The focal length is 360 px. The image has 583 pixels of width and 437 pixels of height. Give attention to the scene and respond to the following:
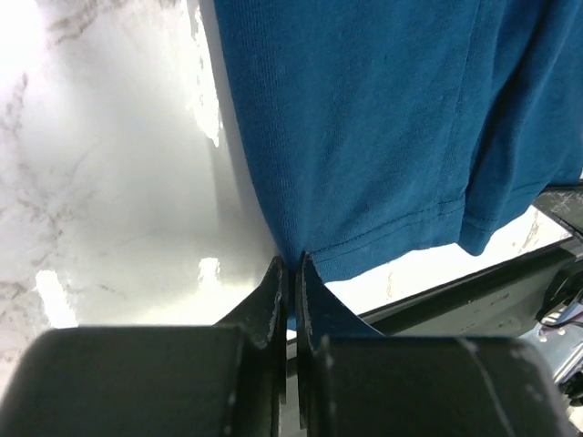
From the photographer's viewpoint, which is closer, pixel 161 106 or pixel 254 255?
pixel 161 106

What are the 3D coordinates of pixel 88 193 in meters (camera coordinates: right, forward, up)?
(-0.058, 0.098, 0.007)

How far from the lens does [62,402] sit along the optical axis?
0.030 m

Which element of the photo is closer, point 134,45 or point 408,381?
point 408,381

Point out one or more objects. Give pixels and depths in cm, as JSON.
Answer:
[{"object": "shirt", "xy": [392, 118], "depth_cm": 13.7}]

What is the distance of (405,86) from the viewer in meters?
0.132

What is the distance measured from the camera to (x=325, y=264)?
0.526 ft

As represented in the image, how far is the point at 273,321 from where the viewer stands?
0.082 metres

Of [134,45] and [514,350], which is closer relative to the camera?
[514,350]

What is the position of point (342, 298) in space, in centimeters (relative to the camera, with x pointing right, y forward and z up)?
(2.4, 19.1, -4.2)

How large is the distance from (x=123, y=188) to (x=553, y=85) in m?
0.199

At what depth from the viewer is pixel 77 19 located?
7.7cm

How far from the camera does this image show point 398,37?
0.118 m

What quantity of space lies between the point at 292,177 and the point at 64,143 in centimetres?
6.7

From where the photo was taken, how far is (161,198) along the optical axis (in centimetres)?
11.0

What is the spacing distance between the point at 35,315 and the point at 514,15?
0.661ft

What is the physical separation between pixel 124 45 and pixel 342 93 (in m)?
0.067

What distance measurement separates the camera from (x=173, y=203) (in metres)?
0.112
